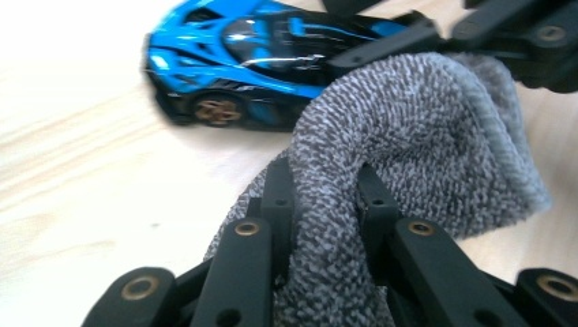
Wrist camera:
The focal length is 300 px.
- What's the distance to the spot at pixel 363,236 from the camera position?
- 6.5 cm.
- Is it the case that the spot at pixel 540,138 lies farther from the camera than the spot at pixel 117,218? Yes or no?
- Yes.
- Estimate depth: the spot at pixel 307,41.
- 13.0 cm.
